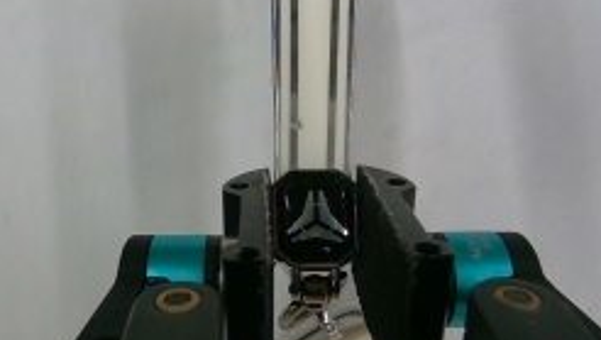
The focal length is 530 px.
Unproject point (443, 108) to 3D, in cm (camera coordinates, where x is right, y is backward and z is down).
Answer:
(4.1, -15.9, -1.8)

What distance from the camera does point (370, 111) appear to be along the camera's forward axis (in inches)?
6.22

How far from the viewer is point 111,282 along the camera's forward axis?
148mm

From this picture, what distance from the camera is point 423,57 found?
161mm

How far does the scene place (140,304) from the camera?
6.6 centimetres

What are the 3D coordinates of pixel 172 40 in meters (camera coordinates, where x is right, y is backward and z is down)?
(-0.039, -0.158, -0.039)

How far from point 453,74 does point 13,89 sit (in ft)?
0.430

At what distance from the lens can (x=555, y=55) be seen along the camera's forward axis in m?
0.162

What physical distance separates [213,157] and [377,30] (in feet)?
0.201

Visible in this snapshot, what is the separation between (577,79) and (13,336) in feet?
0.590

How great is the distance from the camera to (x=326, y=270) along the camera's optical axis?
0.114m

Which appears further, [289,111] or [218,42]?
[218,42]

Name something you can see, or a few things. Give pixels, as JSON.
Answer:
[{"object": "clear strip", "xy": [311, 37]}]

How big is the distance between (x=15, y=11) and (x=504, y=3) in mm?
147

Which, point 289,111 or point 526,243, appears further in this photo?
point 289,111

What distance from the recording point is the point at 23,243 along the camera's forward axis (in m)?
0.149

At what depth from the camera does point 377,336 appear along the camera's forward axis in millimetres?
93

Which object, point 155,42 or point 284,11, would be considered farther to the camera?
point 155,42
